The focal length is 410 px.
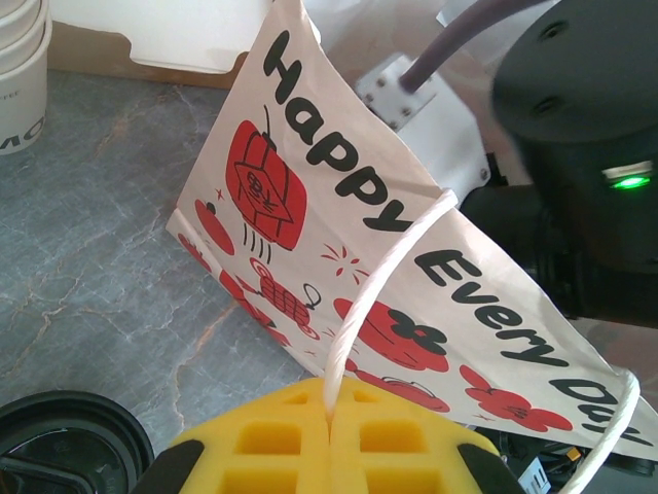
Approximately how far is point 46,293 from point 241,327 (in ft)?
0.46

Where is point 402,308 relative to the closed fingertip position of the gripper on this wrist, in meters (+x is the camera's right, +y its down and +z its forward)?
(0.028, -0.013, 0.055)

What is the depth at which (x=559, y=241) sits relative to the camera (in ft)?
0.50

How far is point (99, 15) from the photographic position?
12.29 inches

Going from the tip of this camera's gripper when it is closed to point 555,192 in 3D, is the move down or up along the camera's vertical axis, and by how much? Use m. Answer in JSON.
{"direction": "up", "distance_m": 0.049}

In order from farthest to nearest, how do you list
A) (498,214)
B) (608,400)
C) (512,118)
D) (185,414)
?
(185,414)
(498,214)
(608,400)
(512,118)

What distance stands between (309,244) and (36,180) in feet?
0.79

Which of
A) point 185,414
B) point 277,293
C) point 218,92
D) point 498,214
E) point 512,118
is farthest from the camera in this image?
point 218,92

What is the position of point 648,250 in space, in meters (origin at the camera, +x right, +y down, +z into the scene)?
(0.085, 0.001, 0.105)

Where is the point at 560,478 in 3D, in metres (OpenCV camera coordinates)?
(0.257, 0.249, 0.434)

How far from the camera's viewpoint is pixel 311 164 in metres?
0.12

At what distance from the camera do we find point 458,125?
7.08 inches

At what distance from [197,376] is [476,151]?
25.0 cm

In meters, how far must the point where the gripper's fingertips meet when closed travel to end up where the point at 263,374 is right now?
0.25

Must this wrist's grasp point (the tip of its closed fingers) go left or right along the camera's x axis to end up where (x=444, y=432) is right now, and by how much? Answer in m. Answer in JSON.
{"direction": "right", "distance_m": 0.019}

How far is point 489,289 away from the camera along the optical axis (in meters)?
0.12

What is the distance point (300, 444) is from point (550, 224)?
0.13 metres

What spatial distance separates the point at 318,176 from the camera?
0.13 meters

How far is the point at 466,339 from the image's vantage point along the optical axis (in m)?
0.14

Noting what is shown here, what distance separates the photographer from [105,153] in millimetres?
310

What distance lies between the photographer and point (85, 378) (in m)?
0.27

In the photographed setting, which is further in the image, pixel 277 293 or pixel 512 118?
pixel 277 293

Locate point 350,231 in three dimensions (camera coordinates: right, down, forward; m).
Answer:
(0.009, -0.006, 0.134)

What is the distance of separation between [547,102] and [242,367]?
11.39 inches

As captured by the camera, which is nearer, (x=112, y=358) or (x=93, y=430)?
(x=93, y=430)

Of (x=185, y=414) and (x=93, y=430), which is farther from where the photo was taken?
(x=185, y=414)

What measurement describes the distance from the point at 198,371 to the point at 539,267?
25.1 cm
